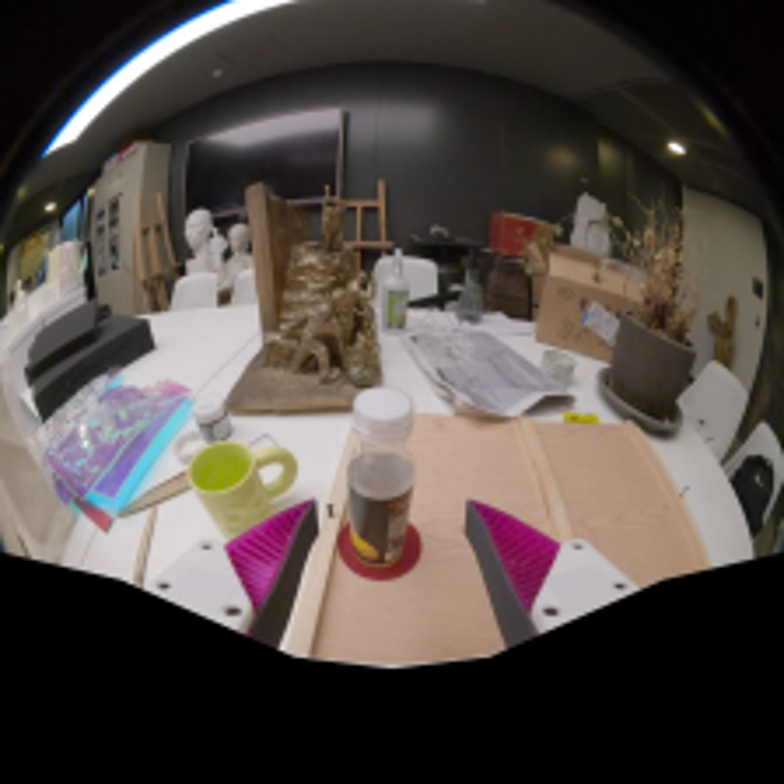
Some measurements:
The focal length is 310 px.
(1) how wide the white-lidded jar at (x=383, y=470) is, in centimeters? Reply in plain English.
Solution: The white-lidded jar at (x=383, y=470) measures 4.9 centimeters across.
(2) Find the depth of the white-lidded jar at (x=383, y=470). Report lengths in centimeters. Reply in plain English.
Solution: Measured from the camera, the white-lidded jar at (x=383, y=470) is 20.9 centimeters away.
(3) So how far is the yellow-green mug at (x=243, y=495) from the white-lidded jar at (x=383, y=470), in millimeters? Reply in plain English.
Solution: The white-lidded jar at (x=383, y=470) lies at a distance from the yellow-green mug at (x=243, y=495) of about 151 millimeters.
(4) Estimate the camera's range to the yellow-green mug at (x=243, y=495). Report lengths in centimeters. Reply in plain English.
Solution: Looking through the camera, the yellow-green mug at (x=243, y=495) is about 25.6 centimeters away.
